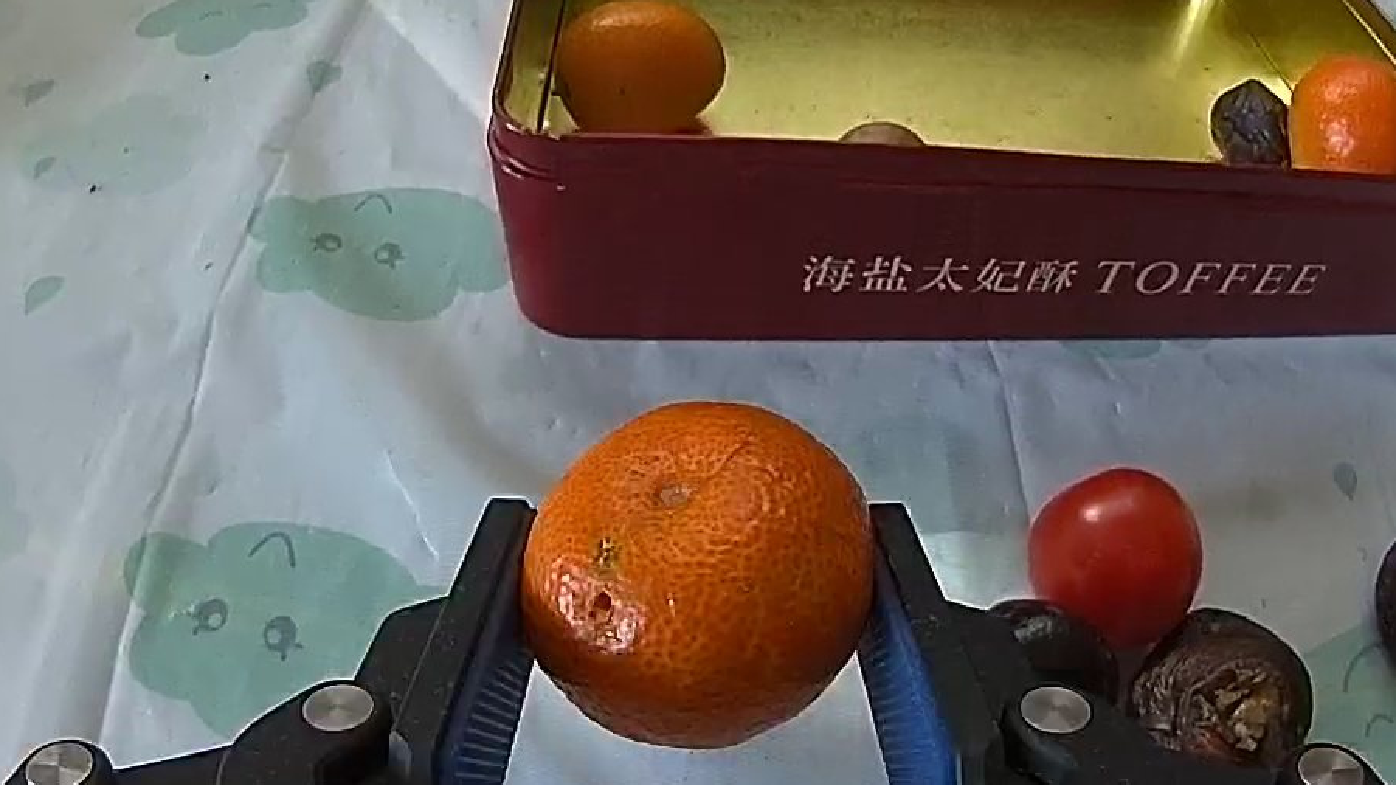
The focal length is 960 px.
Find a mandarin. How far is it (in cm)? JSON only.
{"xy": [695, 570], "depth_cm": 9.4}
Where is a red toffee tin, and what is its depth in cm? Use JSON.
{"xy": [981, 267], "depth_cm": 18.1}
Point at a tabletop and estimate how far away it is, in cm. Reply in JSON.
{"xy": [65, 439], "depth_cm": 17.2}
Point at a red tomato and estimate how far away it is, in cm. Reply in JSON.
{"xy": [1116, 557], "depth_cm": 13.8}
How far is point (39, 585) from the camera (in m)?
0.150
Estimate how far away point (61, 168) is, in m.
0.231
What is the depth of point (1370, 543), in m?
0.161
